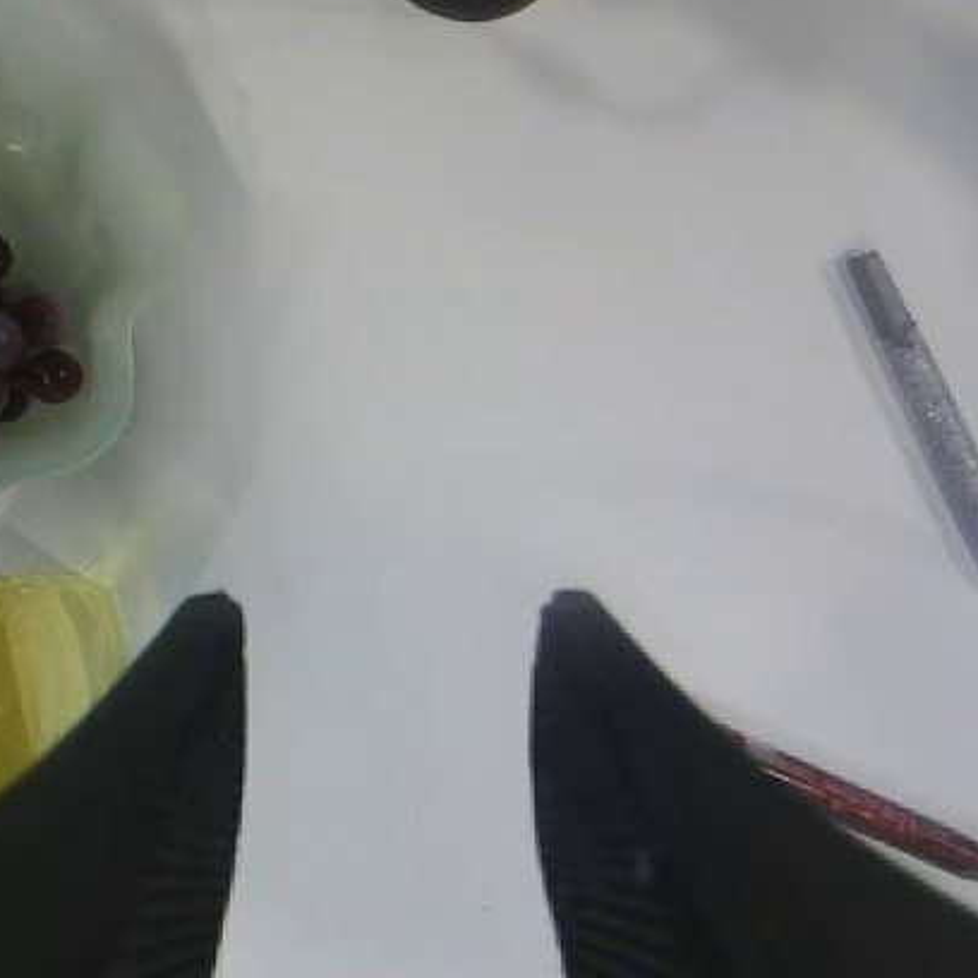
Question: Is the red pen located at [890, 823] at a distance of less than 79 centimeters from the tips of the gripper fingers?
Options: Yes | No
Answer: Yes

